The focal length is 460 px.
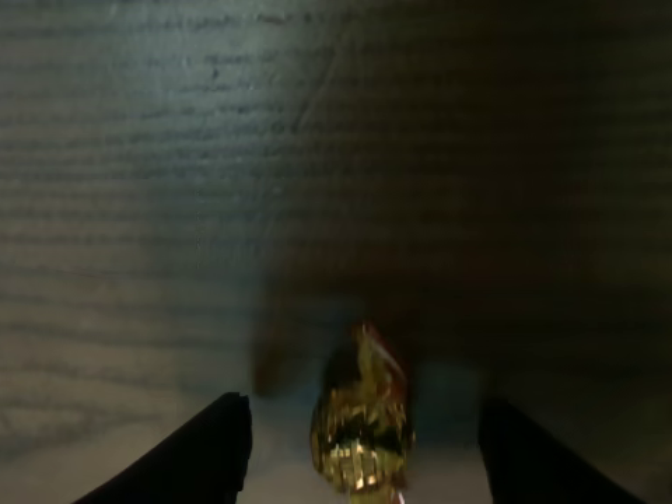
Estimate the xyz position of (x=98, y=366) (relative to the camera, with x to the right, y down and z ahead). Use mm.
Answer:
(-53, 26, 106)

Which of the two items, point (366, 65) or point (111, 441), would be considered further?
point (111, 441)

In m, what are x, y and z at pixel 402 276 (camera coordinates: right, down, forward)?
(0.013, 0.005, 0.087)

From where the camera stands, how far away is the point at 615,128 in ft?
0.237

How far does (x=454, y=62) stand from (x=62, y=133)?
0.070 meters

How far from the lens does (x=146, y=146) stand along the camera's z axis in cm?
8.5

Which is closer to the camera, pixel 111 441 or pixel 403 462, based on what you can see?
pixel 403 462

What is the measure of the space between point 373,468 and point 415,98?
0.216ft

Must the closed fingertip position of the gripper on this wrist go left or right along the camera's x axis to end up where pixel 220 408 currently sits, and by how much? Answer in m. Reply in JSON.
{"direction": "left", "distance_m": 0.029}

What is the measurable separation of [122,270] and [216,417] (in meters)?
0.036

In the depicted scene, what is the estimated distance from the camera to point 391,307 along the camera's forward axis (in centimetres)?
9.0

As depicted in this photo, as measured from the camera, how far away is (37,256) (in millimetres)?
97

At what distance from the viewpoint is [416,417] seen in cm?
10.0

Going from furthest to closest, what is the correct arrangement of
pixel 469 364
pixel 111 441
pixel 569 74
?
pixel 111 441, pixel 469 364, pixel 569 74

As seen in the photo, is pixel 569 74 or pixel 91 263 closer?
pixel 569 74

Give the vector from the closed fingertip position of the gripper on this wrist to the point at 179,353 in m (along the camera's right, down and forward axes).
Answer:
(-0.042, -0.009, 0.003)

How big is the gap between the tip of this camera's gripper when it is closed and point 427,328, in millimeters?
21

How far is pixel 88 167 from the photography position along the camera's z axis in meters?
0.088

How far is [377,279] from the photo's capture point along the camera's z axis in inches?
3.48

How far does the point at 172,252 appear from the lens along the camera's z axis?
92 mm

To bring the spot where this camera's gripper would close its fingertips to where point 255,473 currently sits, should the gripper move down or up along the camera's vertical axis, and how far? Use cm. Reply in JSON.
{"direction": "down", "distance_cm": 2.3}

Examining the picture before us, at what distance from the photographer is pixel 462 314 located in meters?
0.089

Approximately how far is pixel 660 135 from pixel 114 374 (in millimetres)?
119

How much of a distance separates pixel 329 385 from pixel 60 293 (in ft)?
0.195

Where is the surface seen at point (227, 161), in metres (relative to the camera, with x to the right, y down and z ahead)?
(-0.019, -0.016, 0.084)

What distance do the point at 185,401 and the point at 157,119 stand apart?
0.062m

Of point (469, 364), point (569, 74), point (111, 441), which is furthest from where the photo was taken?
point (111, 441)
